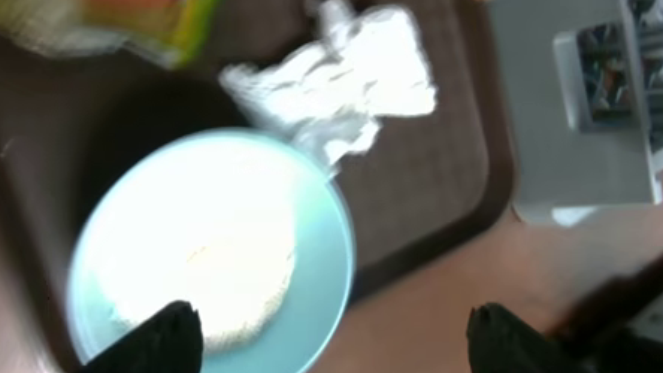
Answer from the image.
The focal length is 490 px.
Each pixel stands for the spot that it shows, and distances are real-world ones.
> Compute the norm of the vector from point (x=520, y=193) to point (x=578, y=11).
Somewhere around 13 centimetres.
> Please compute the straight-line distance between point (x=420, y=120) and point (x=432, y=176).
Straight line: 4 centimetres.
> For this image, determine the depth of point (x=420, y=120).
The depth is 31 centimetres.
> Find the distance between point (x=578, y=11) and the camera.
Approximately 27 centimetres.
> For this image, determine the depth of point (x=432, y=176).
Looks like 32 centimetres.
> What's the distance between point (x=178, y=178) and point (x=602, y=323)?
That's roughly 38 centimetres.
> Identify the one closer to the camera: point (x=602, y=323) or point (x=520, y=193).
That's point (x=520, y=193).
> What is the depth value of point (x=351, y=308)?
Somewhere near 28 centimetres.
